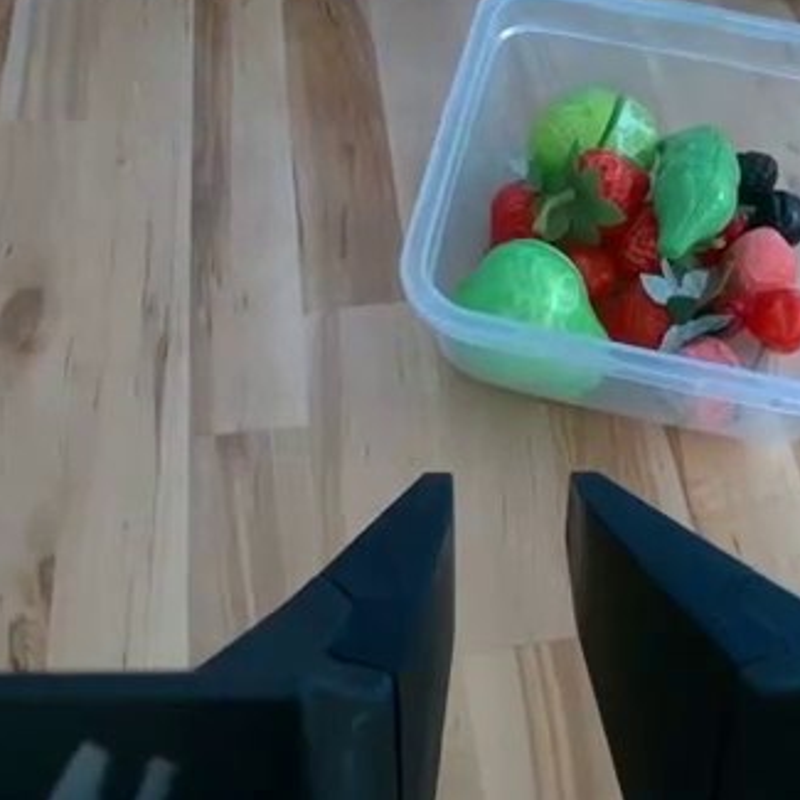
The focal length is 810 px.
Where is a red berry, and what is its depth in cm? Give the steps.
Location: (779, 308)
Edges: (779, 289), (779, 350)
Apparent span = 350 - 289 = 61 px
Actual span ~ 2.4 cm
Distance = focal length * actual span / apparent span = 810 * 2.4 / 61 = 31.9 cm
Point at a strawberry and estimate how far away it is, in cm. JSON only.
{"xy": [515, 198], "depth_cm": 31.9}
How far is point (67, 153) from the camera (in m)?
0.339
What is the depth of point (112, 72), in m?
0.362
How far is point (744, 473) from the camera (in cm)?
29.3
